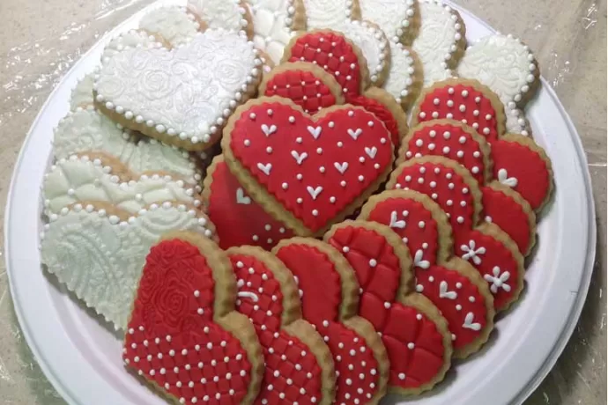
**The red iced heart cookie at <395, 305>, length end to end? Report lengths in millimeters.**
80mm.

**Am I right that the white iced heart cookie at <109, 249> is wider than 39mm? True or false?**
True.

